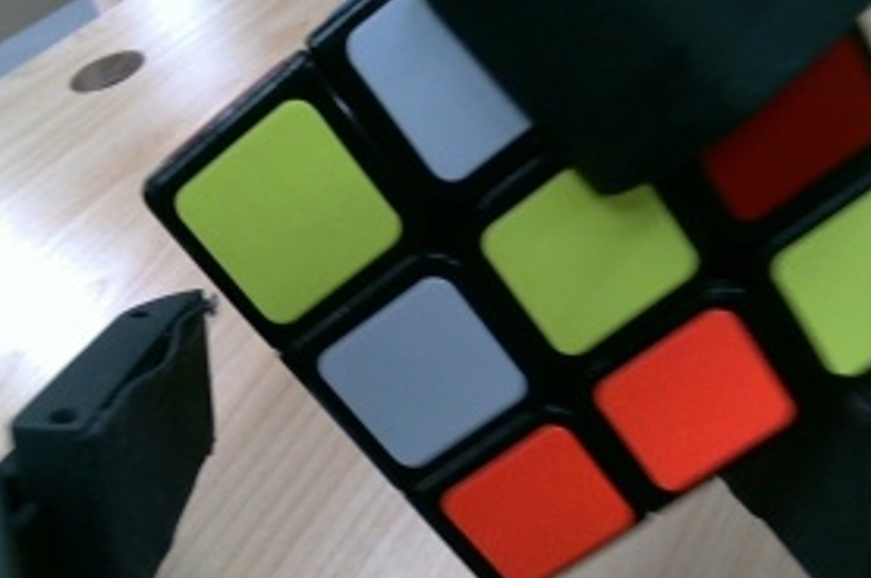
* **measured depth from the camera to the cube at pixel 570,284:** 8.0 centimeters
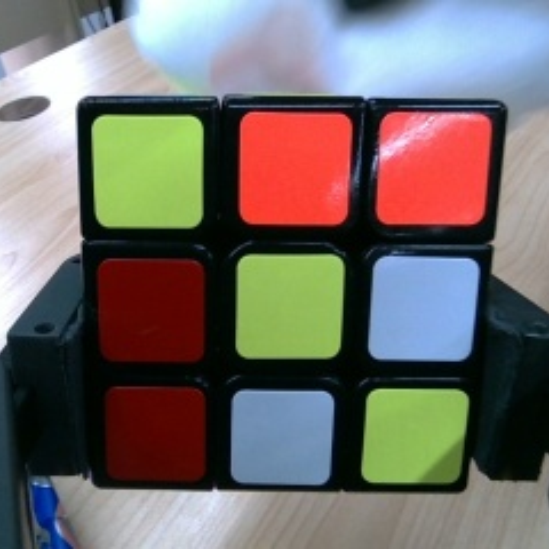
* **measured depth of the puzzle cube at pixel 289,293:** 7.8 centimeters
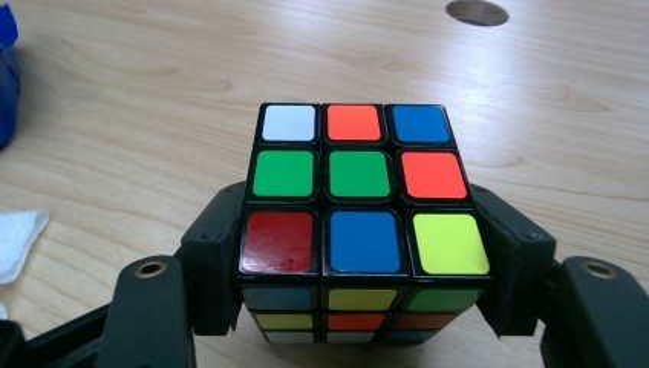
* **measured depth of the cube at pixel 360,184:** 7.5 centimeters
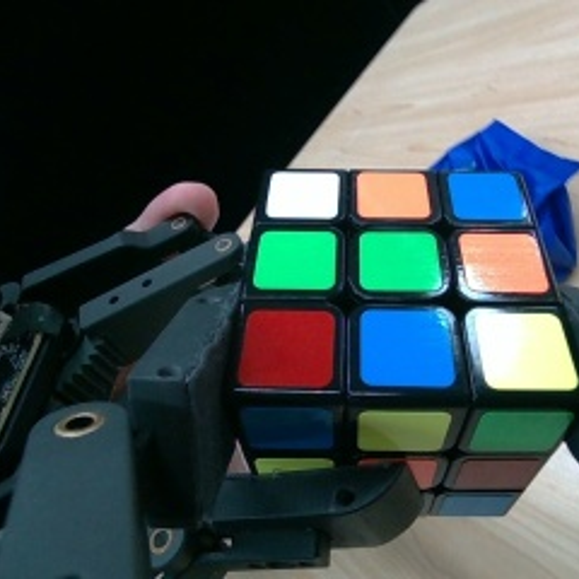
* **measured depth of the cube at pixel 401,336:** 8.1 centimeters
